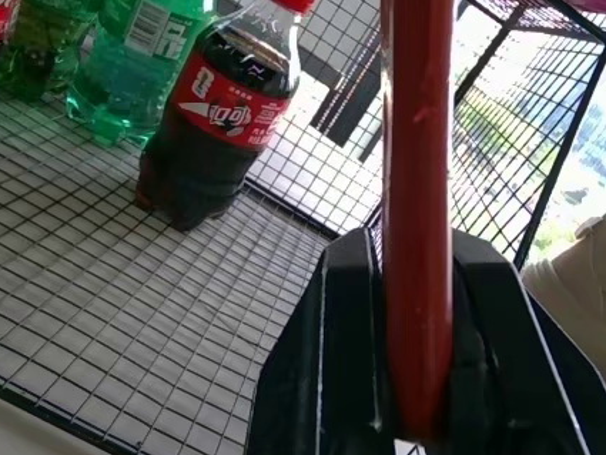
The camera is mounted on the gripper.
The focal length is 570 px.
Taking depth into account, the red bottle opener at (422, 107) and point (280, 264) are 31 centimeters apart.
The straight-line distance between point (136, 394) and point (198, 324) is 6 centimeters.
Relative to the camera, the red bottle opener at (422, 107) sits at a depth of 6 centimeters.
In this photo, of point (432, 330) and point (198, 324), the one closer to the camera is point (432, 330).
